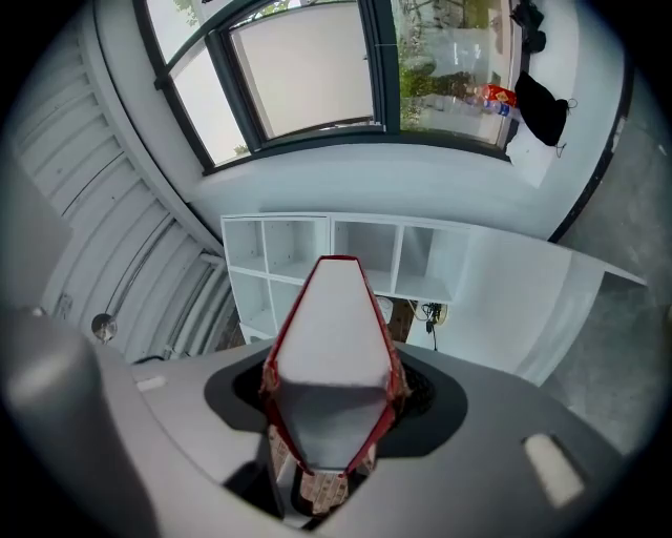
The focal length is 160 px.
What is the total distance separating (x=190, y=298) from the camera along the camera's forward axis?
54.92 inches

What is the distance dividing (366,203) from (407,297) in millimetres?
465

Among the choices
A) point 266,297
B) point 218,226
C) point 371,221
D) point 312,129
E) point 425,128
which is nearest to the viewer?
point 371,221

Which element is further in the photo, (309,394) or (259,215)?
(259,215)

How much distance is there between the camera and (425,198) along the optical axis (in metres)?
0.605

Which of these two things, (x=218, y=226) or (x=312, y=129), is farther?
(x=218, y=226)

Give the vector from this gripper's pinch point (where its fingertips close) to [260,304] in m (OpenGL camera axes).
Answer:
(-0.567, -0.251, -1.012)

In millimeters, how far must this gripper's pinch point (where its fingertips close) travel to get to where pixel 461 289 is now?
585

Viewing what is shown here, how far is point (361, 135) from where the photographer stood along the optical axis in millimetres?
705

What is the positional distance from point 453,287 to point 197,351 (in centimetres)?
202.8

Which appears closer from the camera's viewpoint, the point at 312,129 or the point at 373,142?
the point at 373,142

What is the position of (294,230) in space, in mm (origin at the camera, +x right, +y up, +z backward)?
(-249, 199, -911)

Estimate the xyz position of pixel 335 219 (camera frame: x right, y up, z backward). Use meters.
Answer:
(-0.004, 0.166, -0.570)

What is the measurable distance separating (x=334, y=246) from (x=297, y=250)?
405mm

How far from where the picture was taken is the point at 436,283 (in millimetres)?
650

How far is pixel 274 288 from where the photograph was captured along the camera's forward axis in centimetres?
80.7

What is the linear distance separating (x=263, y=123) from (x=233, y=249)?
875mm

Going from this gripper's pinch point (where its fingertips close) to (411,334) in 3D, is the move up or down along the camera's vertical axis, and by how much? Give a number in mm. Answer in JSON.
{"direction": "down", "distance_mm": 365}

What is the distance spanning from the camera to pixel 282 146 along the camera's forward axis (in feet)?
2.735

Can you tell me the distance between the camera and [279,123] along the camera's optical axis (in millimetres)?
834

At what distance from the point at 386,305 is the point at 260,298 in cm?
90.7

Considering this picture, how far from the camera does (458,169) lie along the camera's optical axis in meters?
0.478

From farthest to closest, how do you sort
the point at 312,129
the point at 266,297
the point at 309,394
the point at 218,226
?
the point at 218,226, the point at 266,297, the point at 312,129, the point at 309,394

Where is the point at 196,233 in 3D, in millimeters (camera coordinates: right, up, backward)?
(-1441, 313, -1310)

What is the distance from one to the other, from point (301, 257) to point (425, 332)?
32.77 inches

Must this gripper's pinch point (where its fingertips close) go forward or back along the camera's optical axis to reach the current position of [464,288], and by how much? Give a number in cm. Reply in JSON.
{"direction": "forward", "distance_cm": 35.0}

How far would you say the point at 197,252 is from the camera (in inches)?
58.20
